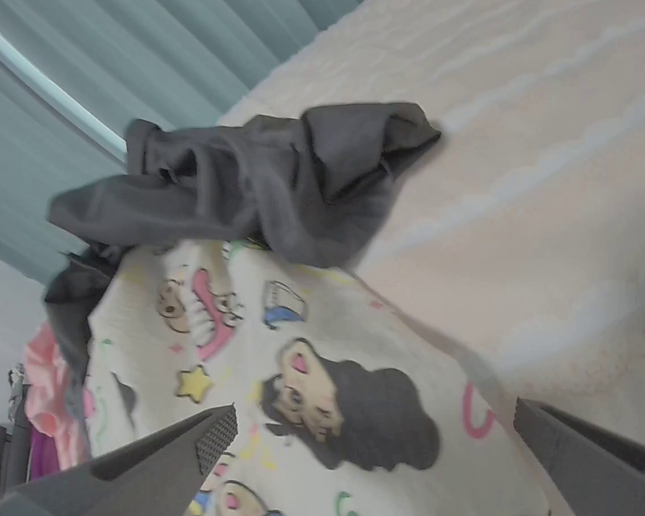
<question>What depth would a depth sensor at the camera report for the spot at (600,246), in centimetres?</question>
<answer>8.7 centimeters.</answer>
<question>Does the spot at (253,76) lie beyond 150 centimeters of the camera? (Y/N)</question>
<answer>N.</answer>
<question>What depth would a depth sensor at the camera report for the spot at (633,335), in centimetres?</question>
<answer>6.5 centimeters.</answer>
